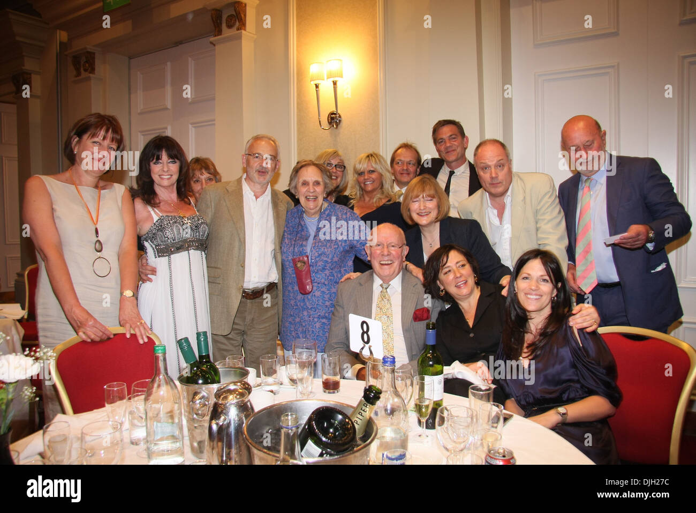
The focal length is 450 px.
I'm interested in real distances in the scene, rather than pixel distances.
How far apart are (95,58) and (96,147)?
5042 millimetres

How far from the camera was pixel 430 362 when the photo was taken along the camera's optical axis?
1719 millimetres

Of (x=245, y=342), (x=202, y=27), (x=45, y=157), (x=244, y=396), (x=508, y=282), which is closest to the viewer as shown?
(x=244, y=396)

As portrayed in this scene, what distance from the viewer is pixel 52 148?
6.84 meters

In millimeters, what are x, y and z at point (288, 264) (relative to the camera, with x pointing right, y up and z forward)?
(-389, -49, 2994)

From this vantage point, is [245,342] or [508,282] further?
[245,342]

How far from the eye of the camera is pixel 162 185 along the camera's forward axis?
270 cm

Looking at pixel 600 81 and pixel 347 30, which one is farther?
pixel 347 30

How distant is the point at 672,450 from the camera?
1.73m

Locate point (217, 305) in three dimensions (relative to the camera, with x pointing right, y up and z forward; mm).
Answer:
(-822, -311, 2867)

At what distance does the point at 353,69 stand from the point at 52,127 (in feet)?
16.6

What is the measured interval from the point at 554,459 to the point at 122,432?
1.28m

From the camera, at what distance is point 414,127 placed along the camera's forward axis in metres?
4.15

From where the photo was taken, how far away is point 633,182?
8.68 ft

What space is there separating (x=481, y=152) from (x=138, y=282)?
2.23m

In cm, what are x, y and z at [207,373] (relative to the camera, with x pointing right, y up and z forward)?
(-47, -39, 152)

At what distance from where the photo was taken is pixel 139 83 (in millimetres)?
6383

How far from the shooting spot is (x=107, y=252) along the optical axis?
8.04ft

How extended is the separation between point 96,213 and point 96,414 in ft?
4.12

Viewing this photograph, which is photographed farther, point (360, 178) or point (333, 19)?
point (333, 19)

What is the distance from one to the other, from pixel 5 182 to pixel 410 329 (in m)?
8.61

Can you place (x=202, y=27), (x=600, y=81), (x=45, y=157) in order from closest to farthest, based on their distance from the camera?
(x=600, y=81)
(x=202, y=27)
(x=45, y=157)

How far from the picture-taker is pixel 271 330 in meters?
3.04
